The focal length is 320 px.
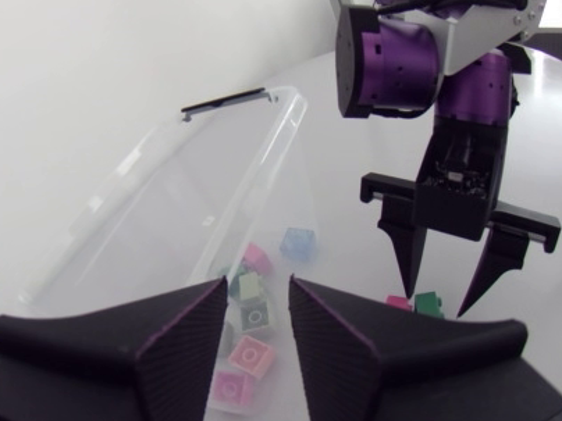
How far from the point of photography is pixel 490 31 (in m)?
0.129

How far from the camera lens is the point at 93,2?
0.465m

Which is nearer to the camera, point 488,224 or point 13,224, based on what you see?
point 488,224

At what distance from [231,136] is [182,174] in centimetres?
7.5

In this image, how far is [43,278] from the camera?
211mm

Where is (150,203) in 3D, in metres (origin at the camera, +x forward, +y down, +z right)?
(0.325, -0.007, -0.142)

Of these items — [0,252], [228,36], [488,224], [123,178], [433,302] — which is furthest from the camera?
[228,36]

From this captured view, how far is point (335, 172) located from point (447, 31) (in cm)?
31.8

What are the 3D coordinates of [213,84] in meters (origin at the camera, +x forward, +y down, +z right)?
(0.773, -0.335, -0.175)

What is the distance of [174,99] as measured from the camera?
689 millimetres

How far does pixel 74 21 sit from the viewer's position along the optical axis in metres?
0.446

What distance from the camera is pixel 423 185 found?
16.4 centimetres

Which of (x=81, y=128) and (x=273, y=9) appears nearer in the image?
(x=81, y=128)

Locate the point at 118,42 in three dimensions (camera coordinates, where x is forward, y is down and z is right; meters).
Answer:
(0.540, -0.361, -0.341)

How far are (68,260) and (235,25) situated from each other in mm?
807

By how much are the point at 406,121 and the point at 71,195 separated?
0.645 meters

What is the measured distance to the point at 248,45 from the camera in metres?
0.847

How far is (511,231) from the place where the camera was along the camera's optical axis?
173 mm

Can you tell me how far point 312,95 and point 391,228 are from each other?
52.9 cm

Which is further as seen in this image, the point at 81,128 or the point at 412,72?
the point at 81,128

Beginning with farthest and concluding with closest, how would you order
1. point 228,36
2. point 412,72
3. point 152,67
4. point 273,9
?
point 273,9
point 228,36
point 152,67
point 412,72

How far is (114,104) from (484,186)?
25.95 inches

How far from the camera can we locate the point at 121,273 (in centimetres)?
28.9
